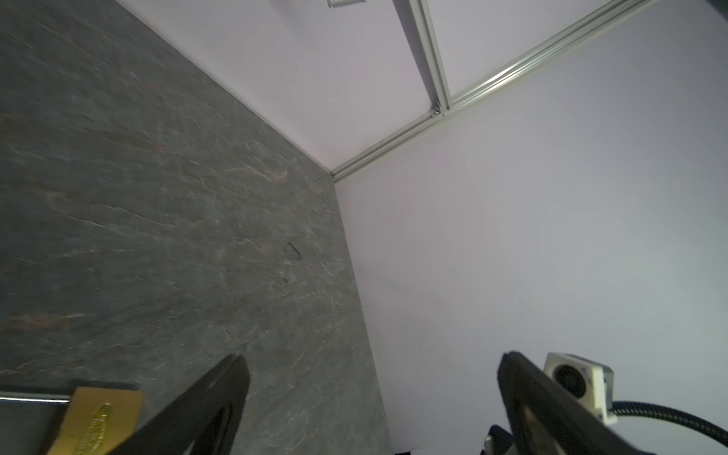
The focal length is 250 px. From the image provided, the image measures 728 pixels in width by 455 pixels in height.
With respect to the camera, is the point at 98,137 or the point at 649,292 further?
the point at 649,292

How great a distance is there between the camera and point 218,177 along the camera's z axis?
0.372 m

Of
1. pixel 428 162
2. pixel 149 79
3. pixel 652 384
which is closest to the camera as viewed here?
pixel 149 79

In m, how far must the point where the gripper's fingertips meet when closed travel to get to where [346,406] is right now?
0.406

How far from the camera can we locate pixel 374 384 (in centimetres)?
51.8

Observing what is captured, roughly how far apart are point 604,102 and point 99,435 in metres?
0.926

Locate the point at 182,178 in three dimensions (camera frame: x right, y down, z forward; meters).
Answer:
(-0.236, -0.053, 0.322)

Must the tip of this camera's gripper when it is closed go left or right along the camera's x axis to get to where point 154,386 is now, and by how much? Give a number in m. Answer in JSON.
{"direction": "left", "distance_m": 0.189}

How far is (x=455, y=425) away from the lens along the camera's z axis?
562 millimetres

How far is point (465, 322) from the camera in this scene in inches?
23.71

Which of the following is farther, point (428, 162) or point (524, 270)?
point (428, 162)

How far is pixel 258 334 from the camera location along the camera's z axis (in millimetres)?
333

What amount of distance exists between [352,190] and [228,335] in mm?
593

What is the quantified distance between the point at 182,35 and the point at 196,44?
0.021 meters

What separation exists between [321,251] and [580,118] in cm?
66.4

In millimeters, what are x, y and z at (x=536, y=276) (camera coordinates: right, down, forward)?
(371, 108, 566)

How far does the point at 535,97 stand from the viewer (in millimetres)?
656

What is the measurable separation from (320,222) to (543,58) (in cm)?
68.2

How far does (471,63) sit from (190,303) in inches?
28.68

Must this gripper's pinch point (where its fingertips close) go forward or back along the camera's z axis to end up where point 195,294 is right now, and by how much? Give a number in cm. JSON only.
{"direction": "forward", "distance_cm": 19.0}

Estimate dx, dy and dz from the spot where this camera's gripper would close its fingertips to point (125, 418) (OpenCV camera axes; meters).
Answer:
(-0.183, 0.087, 0.099)

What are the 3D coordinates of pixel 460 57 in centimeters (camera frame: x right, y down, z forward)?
(21.8, -37.1, 61.1)

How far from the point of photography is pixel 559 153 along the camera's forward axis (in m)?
0.602

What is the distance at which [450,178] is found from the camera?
708mm

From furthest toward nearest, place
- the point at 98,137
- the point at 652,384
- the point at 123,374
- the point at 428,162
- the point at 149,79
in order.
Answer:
the point at 428,162
the point at 652,384
the point at 149,79
the point at 98,137
the point at 123,374

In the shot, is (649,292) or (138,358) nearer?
(138,358)

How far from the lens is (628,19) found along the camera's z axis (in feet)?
1.959
